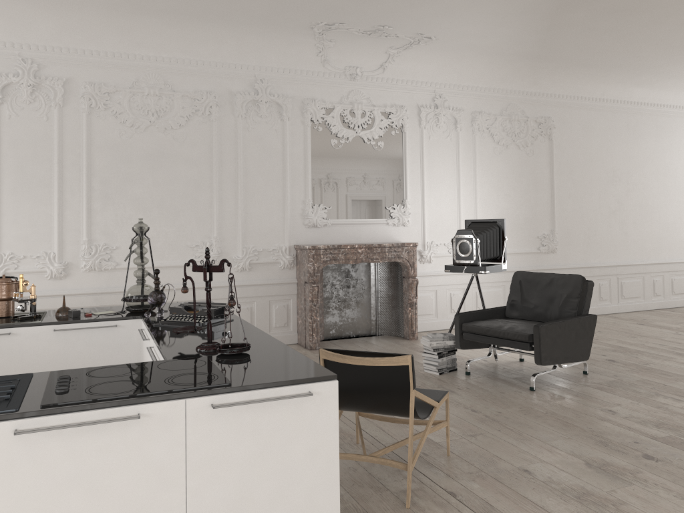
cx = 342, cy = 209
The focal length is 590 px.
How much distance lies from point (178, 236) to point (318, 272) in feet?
5.54

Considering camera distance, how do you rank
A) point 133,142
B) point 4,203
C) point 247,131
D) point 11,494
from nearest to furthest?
point 11,494
point 4,203
point 133,142
point 247,131

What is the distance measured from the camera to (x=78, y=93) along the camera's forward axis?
21.4 feet

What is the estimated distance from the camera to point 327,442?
226 centimetres

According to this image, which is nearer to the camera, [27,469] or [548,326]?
[27,469]

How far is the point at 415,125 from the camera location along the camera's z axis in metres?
8.18

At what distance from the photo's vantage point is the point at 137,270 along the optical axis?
13.5ft

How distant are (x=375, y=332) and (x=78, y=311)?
4679 mm

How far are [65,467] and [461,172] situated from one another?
7153mm

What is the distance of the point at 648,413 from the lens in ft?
14.8

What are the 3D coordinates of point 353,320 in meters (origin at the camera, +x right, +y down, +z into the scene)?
(0.15, 1.47, 7.84)

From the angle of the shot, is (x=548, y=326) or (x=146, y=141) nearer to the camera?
(x=548, y=326)

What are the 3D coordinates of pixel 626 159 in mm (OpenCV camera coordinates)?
(4692, -823, 9724)

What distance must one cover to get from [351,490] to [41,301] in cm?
449

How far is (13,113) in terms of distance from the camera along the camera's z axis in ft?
20.6

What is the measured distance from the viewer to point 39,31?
6335mm

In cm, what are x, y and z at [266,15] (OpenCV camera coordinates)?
(-84, -215, 654)

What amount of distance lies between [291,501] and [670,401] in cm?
391

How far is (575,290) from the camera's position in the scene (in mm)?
5668

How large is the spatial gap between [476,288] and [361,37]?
3849mm

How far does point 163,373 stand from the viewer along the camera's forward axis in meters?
2.33

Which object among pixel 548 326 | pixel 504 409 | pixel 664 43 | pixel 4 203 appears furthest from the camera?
pixel 664 43

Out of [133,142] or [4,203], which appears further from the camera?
[133,142]
